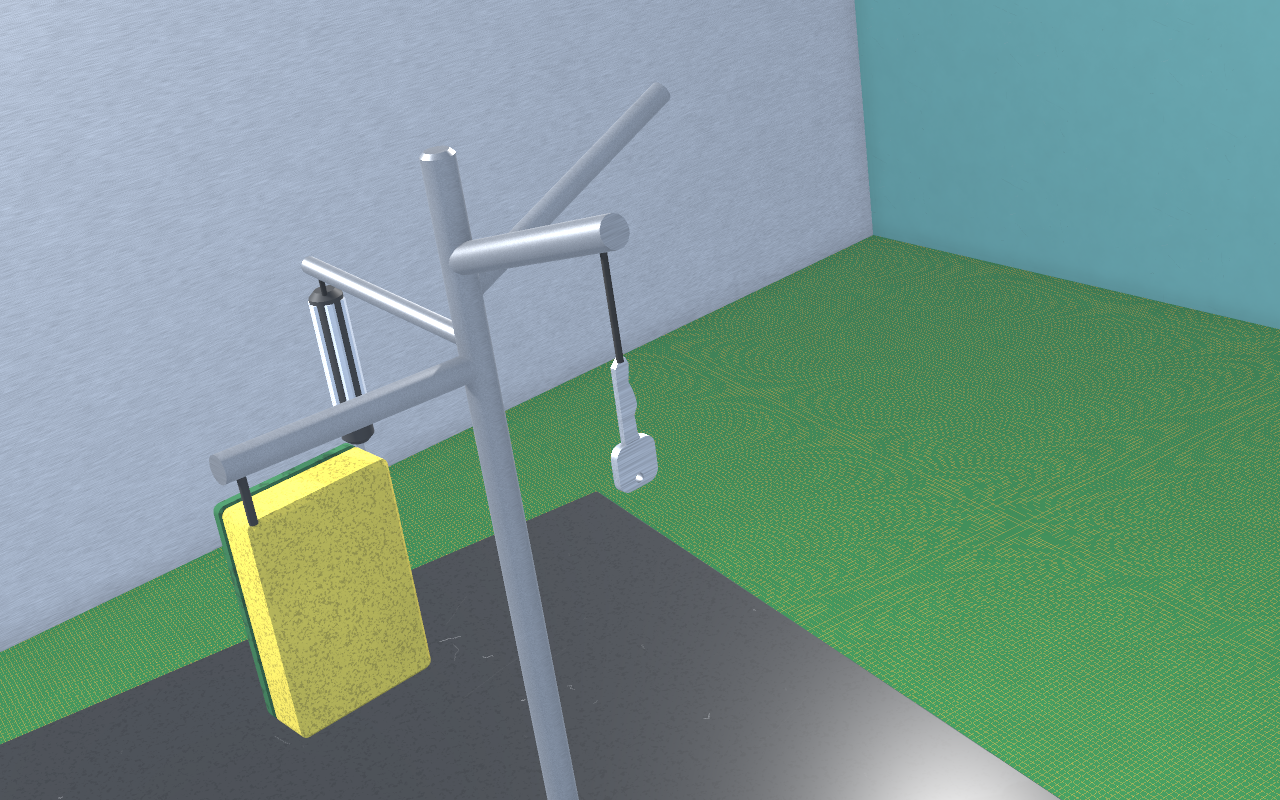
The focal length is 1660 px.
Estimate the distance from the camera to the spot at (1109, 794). 2179 millimetres
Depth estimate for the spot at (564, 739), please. 755 millimetres
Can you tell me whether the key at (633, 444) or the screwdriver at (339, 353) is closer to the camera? the key
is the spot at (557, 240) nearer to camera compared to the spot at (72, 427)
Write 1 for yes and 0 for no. 1
